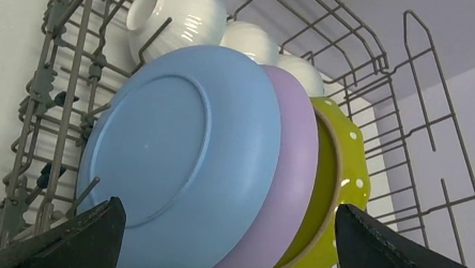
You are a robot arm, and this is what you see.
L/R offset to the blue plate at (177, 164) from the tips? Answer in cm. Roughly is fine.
It comes to 4 cm left.
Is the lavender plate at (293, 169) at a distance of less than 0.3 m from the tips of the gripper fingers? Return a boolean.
true
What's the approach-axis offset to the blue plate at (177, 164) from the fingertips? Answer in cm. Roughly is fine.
Roughly 10 cm ahead of the tips.
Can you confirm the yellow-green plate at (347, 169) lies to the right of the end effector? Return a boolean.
true
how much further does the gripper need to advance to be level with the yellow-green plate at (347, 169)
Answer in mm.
121 mm or so.
